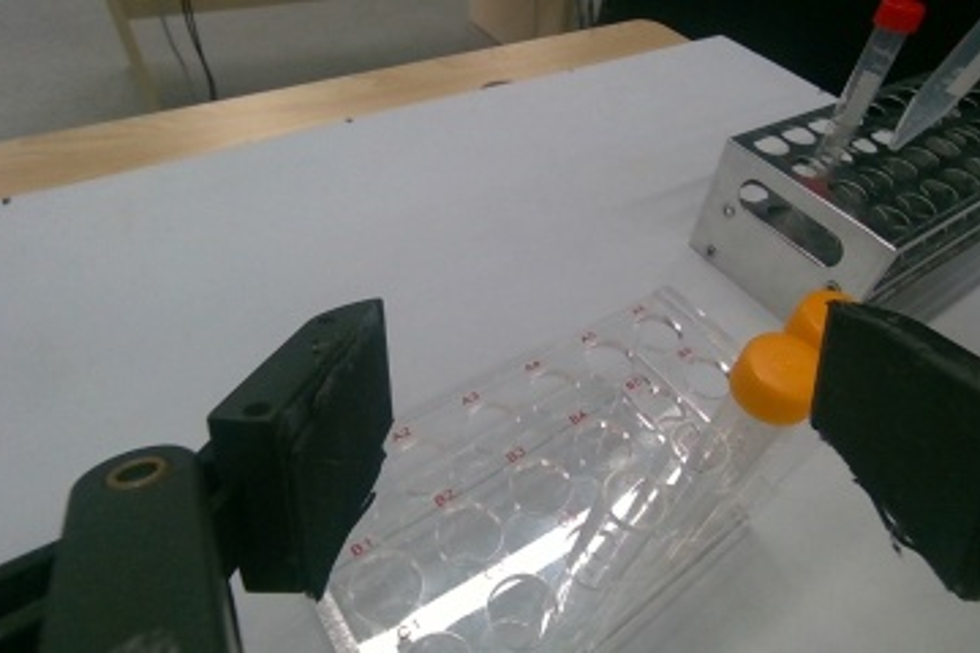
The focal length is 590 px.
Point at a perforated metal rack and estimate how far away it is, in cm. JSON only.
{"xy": [853, 229], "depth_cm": 27.1}
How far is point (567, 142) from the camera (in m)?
0.426
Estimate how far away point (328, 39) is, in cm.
204.0
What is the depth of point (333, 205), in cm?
35.0
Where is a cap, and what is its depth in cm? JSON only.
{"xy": [777, 365], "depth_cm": 13.8}
